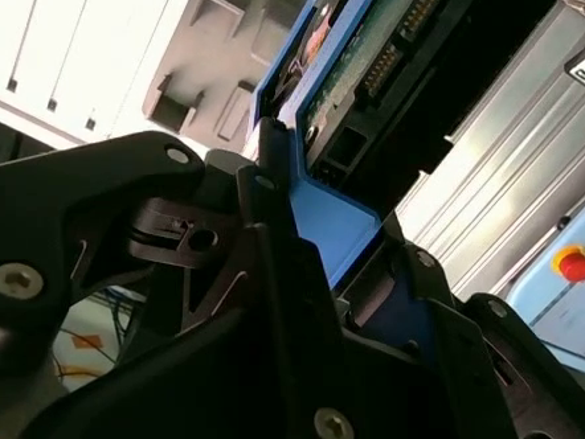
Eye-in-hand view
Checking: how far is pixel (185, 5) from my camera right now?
44.2cm
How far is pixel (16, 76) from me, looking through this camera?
48.8cm
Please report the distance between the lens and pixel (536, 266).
54.4cm
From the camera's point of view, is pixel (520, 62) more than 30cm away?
Yes
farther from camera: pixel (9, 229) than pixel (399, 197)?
No
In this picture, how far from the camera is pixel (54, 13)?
45.7cm
